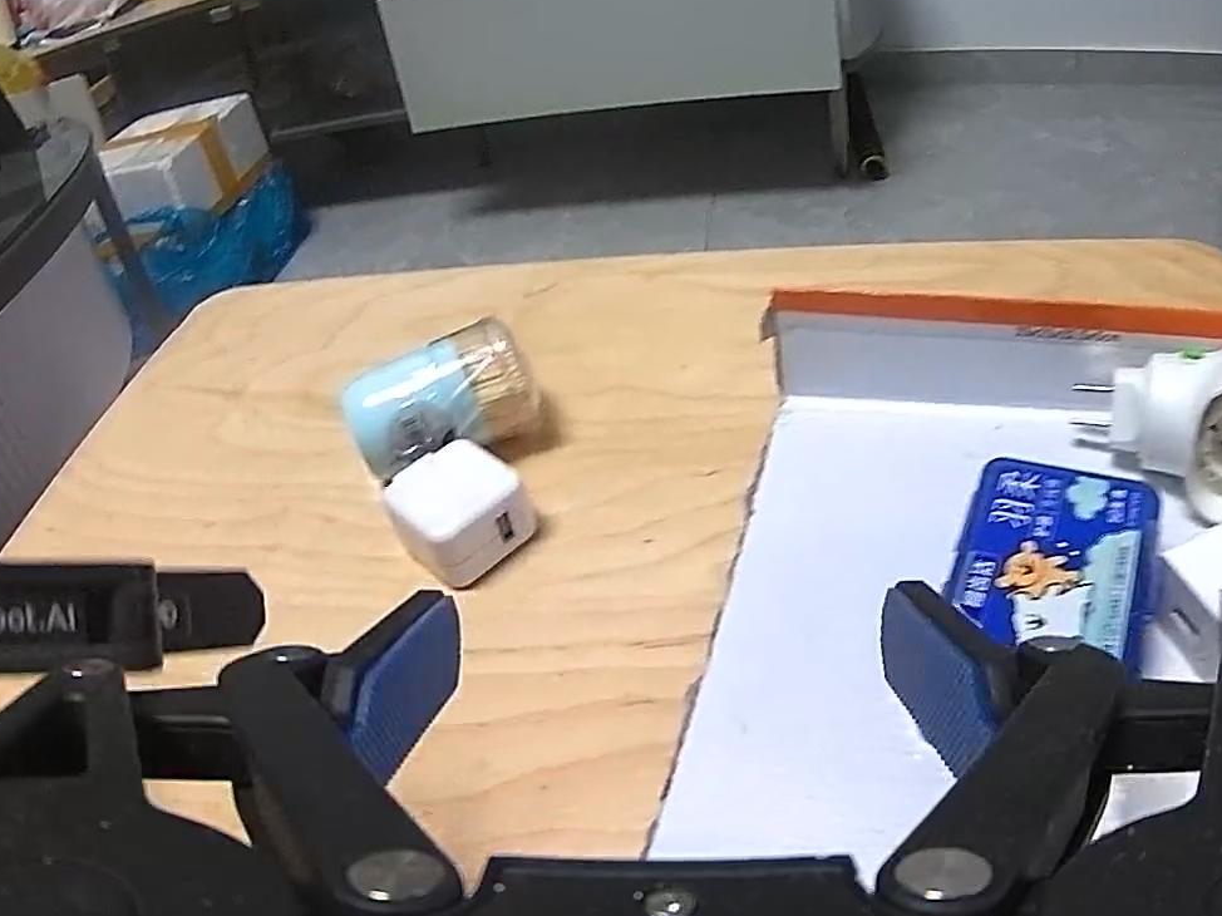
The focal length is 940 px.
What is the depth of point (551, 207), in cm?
143.0
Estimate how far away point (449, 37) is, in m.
1.185
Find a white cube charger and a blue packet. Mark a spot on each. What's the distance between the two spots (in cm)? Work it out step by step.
White cube charger: at (458, 510), depth ~ 30.9 cm
Blue packet: at (1057, 550), depth ~ 24.9 cm
Offset in the image plane ~ 18.2 cm
Depth offset = 30.9 - 24.9 = 6.0 cm
Straight-line distance = sqrt(offset in the image plane**2 + depth offset**2) = sqrt(18.2**2 + 6.0**2) = 19.2 cm
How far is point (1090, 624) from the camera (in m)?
0.226
